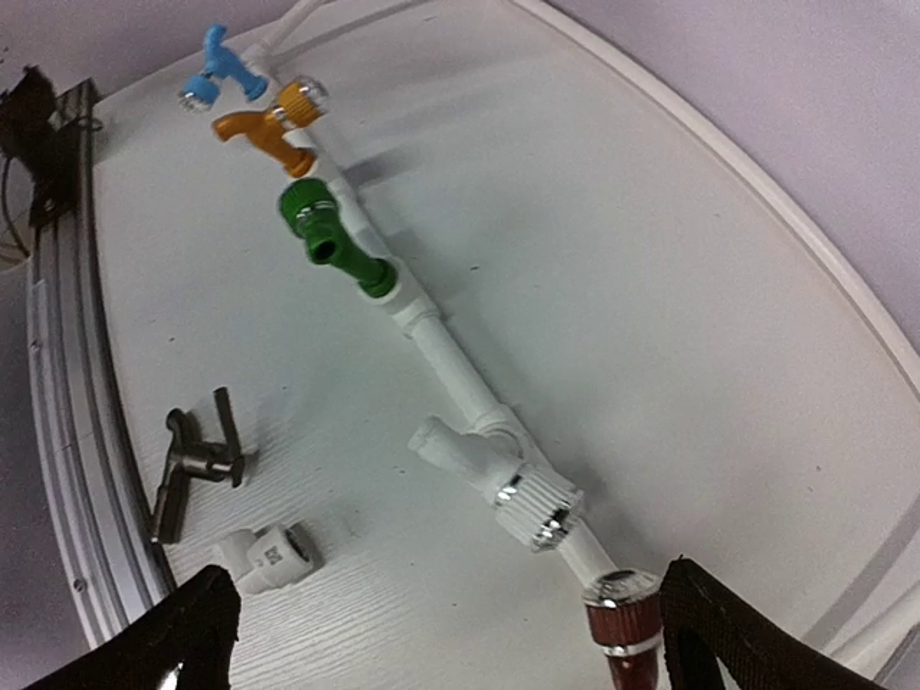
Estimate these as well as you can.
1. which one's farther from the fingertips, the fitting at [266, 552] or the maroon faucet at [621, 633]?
The fitting
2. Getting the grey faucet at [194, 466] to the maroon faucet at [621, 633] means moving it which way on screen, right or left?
Right
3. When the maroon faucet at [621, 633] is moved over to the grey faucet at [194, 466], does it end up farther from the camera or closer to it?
Farther
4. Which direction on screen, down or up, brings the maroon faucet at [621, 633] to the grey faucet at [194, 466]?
Up
